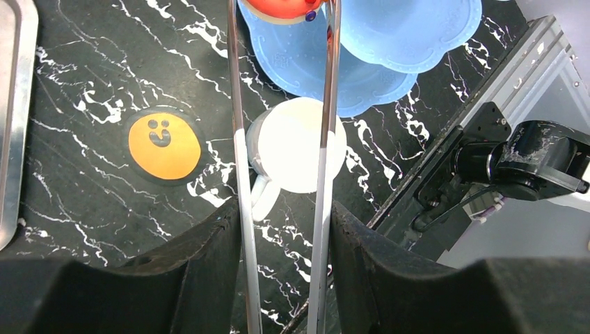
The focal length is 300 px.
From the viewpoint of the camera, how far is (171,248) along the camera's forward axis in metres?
0.086

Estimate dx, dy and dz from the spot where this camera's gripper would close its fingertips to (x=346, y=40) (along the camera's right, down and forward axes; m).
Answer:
(0.050, -0.126, 0.102)

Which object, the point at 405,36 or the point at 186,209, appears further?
the point at 186,209

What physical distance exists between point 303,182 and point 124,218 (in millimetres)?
193

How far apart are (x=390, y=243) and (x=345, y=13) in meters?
0.227

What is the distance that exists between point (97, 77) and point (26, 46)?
58mm

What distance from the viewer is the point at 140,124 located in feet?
1.023

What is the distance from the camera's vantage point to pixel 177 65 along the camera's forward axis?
320 mm

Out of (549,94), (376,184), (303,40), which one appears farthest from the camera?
(549,94)

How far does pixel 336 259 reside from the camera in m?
0.118

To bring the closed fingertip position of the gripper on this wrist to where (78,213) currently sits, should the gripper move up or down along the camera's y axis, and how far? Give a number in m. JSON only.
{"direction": "down", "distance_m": 0.027}

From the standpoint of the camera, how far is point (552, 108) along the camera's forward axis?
515 mm

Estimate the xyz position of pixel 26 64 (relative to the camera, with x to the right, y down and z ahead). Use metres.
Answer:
(-0.240, -0.096, 0.271)

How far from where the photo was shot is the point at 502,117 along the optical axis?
1.538 feet

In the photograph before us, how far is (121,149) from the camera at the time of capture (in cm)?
30.9

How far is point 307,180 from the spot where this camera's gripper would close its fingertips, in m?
0.135

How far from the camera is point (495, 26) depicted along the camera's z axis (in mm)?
458

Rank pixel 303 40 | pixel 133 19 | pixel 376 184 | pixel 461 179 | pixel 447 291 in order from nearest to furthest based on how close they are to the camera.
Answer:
pixel 447 291 < pixel 133 19 < pixel 303 40 < pixel 376 184 < pixel 461 179

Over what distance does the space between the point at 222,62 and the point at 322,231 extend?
0.880 feet

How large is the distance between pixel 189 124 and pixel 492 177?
37.5 centimetres

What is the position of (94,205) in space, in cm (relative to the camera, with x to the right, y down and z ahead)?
(-20.0, 3.7, 30.6)

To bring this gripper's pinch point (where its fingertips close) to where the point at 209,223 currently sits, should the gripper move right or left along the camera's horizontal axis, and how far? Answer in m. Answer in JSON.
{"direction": "left", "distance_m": 0.026}

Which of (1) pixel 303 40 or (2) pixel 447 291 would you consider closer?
(2) pixel 447 291

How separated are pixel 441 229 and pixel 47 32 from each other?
1.763ft

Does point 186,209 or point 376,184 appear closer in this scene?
point 186,209

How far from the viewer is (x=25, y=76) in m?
0.271

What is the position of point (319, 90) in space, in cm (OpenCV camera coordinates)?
(3.6, -9.5, 36.3)
